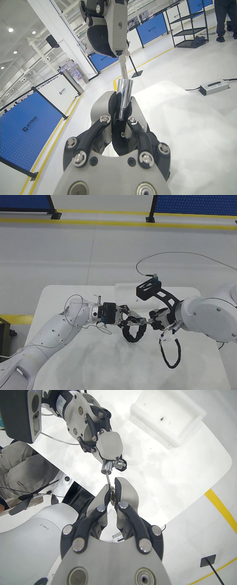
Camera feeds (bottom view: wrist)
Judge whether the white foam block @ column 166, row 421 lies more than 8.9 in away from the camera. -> yes
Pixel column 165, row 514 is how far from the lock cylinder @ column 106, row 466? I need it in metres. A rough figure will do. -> About 0.50 m apart.
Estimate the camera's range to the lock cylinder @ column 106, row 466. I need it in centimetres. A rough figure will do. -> I'd estimate 15 cm.
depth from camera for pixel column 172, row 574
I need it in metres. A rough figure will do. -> Somewhere near 1.60 m.
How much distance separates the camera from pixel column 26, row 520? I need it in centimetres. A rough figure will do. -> Depth: 153 cm.
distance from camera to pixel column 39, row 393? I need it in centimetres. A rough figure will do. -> Around 9 cm.
